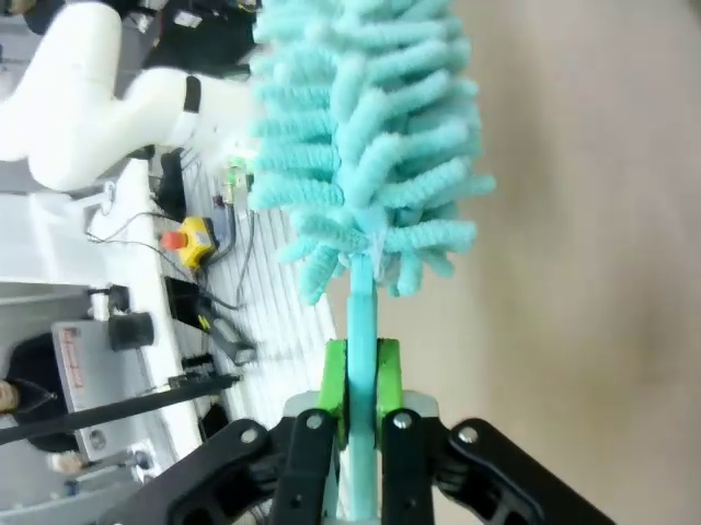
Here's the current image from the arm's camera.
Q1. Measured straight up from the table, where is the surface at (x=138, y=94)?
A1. 0.128m

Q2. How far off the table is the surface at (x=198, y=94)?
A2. 0.044m

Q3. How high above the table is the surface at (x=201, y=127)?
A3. 0.025m

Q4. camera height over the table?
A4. 0.292m

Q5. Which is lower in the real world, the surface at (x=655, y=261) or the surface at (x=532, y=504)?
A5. the surface at (x=655, y=261)

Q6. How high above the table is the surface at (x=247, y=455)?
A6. 0.244m

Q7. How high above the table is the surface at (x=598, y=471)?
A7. 0.000m

